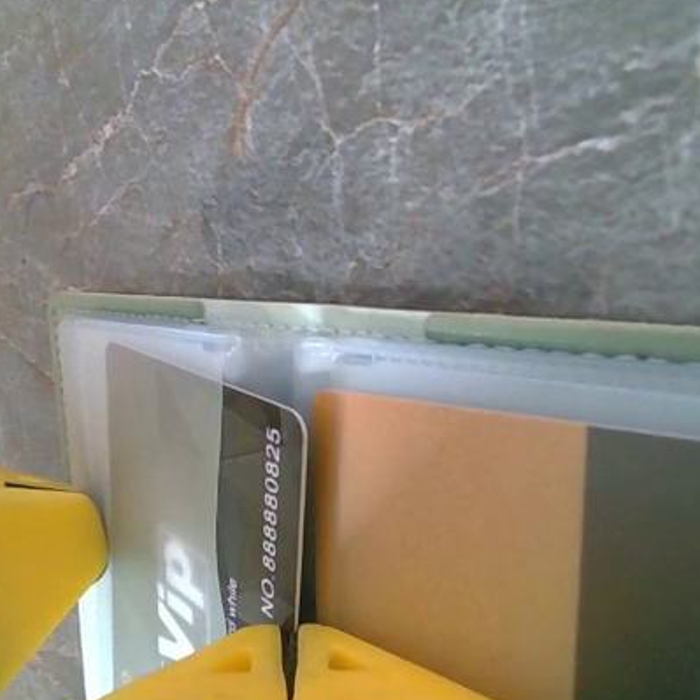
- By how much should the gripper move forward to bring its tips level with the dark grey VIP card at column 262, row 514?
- 0.009 m
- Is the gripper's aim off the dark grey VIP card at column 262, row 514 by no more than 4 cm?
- Yes
